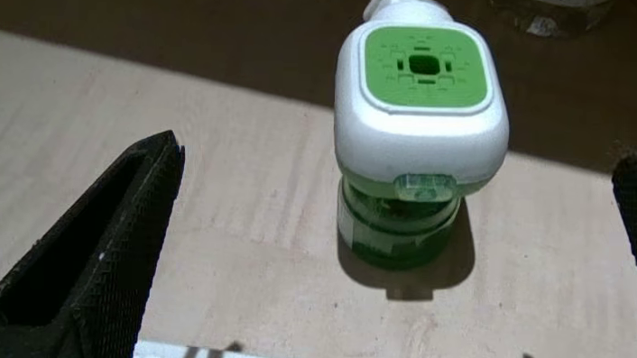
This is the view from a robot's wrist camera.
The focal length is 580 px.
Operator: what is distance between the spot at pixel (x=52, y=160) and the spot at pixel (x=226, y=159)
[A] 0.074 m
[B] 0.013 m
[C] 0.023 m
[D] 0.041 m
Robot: [A]
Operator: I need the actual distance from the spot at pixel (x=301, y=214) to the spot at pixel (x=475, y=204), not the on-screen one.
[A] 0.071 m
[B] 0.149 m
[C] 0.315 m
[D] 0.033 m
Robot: [A]
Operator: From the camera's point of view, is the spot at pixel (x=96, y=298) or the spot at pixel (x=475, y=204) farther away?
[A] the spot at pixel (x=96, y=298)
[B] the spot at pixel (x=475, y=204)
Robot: [B]
